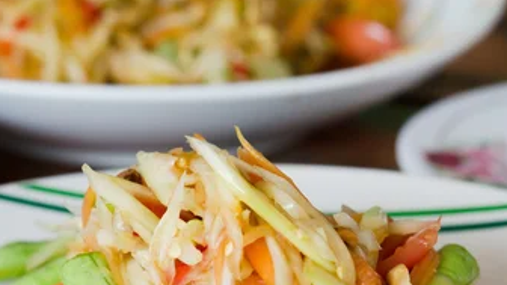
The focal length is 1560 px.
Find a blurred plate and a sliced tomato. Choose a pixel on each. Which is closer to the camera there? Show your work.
Blurred plate: at (492, 137), depth ≈ 63.1 cm
Sliced tomato: at (362, 39), depth ≈ 72.0 cm
Compare the depths: 63.1 < 72.0
Closer: blurred plate
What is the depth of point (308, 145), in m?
0.668
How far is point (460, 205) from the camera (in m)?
0.508
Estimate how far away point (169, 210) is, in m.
0.412
